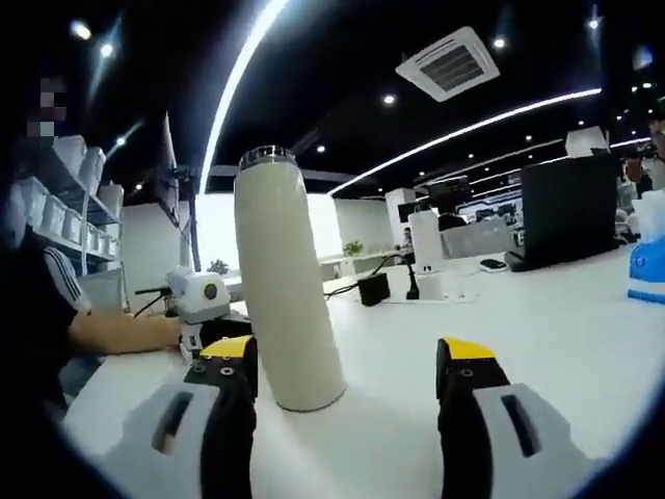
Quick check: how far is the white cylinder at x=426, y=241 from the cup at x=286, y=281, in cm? The distance from the white cylinder at x=426, y=241 to the cup at x=286, y=281 is 67.2 cm.
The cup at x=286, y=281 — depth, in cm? The cup at x=286, y=281 has a depth from the camera of 14.2 cm.
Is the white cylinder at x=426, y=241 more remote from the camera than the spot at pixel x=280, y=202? Yes
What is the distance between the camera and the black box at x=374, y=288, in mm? The range from the camera to the black box at x=374, y=288 is 457 mm.
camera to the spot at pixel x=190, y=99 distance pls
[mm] From the lens, the spot at pixel x=190, y=99 is about 1754 mm away.
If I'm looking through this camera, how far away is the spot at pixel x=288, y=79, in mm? Along the camera's viewing axis, the spot at pixel x=288, y=79 is 2068 mm out.
